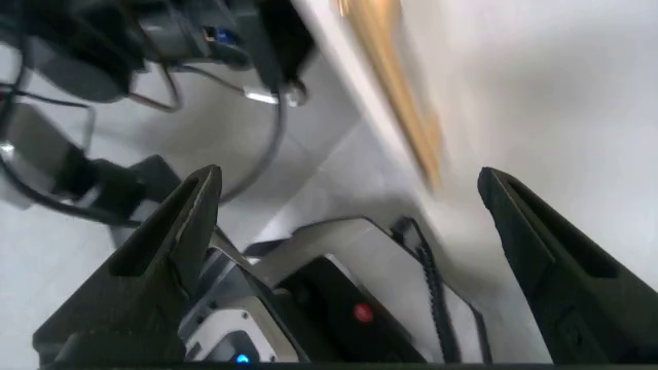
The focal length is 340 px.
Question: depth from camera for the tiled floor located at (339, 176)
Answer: 38 in

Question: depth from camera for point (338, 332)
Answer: 23 in

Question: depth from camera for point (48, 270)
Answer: 27 in

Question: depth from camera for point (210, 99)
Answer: 26 in

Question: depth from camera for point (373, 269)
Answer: 25 in

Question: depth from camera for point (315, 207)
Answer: 39 in

